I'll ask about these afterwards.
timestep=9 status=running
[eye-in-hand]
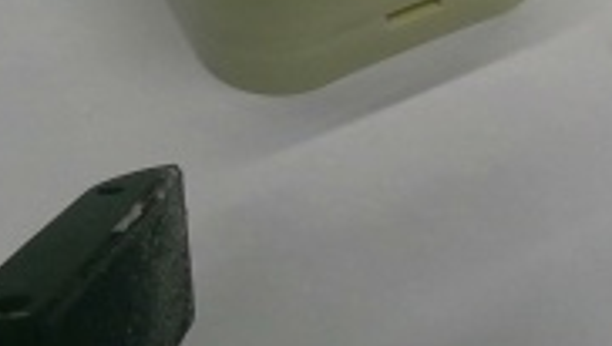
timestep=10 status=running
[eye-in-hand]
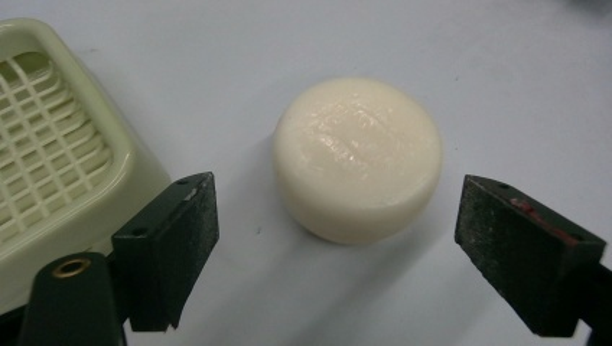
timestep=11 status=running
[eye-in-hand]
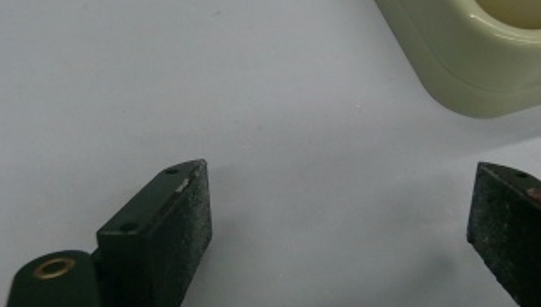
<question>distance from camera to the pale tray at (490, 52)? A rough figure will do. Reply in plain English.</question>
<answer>That's 4 in.</answer>
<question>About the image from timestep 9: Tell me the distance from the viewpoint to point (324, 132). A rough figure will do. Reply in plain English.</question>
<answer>Maybe 6 in.</answer>
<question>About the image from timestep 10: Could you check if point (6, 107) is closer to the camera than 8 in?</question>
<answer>yes</answer>
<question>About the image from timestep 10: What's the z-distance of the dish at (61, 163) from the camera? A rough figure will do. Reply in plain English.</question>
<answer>Looks like 5 in.</answer>
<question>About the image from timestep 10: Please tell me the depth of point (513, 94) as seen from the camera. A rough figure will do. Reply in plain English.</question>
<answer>Estimated at 7 in.</answer>
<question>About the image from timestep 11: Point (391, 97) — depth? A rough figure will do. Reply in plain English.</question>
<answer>Roughly 5 in from the viewpoint.</answer>
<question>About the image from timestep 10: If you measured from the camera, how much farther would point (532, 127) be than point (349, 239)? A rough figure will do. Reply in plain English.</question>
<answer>About 2 in.</answer>
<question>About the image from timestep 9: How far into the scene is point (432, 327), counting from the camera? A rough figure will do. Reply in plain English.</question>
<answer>That's 5 in.</answer>
